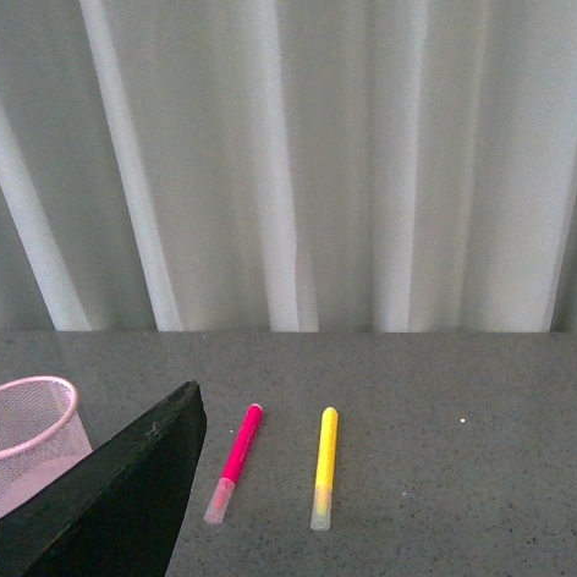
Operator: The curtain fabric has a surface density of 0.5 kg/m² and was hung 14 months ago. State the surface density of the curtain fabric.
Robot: The curtain fabric has a surface density of 0.5 kg/m².
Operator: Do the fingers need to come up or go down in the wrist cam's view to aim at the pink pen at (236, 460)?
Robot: down
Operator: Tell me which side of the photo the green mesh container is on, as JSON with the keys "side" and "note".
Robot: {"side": "left", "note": "The mesh container is pink, not green."}
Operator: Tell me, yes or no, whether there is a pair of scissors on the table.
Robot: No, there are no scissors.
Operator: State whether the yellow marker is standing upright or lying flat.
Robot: The yellow marker is lying flat.
